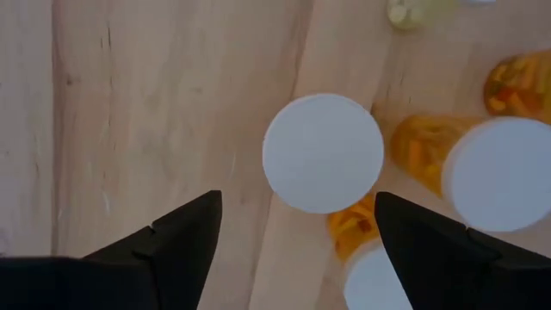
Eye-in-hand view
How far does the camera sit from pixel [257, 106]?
16.5 centimetres
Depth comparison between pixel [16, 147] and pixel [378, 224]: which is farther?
pixel [16, 147]
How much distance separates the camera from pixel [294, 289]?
19.4 centimetres
